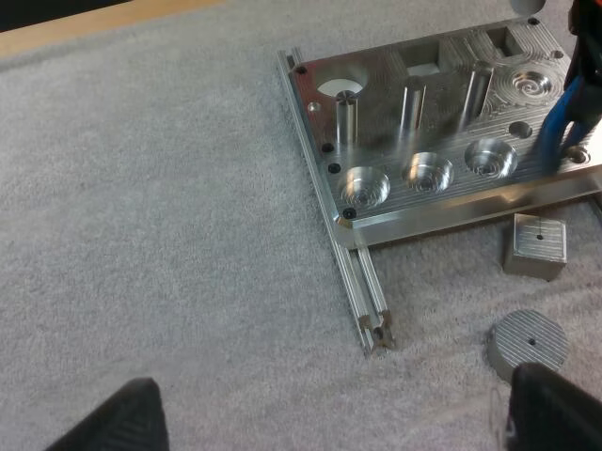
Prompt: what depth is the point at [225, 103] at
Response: 0.58 m

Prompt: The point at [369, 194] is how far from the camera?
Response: 0.44 m

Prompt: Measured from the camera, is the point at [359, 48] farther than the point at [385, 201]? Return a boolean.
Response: True

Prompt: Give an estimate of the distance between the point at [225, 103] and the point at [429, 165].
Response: 0.23 m

